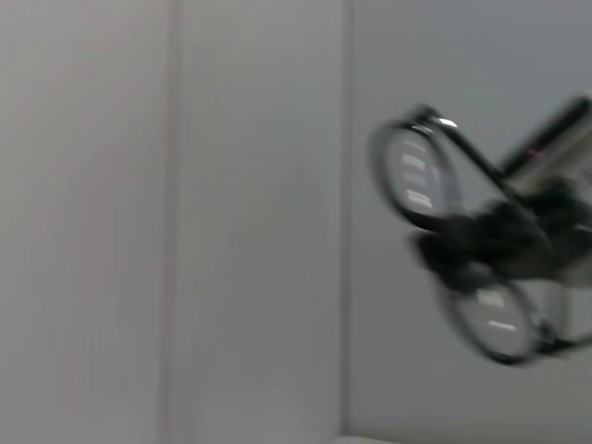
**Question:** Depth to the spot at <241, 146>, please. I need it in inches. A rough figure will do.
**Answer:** 24 in.

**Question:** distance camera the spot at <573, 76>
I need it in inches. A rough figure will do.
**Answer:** 29 in.

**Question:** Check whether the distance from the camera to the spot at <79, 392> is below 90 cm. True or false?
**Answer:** True.

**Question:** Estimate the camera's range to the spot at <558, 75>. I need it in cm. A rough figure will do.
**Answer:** 74 cm.

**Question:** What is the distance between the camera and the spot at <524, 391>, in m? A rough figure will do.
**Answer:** 0.72 m.

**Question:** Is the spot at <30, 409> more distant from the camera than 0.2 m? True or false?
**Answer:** True.

